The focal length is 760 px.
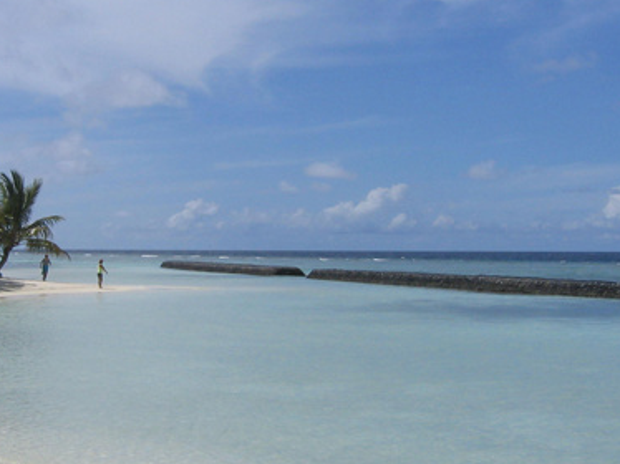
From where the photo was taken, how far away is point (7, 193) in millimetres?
34708

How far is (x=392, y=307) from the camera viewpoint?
28082 mm

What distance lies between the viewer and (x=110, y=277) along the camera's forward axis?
4543 cm

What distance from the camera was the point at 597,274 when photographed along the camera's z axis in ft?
203

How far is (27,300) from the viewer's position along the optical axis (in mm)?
25333

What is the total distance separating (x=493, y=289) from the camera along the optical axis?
3991cm

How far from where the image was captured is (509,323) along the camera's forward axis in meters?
22.6

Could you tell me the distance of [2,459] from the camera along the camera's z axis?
6851 millimetres

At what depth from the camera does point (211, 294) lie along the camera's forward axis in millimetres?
31783
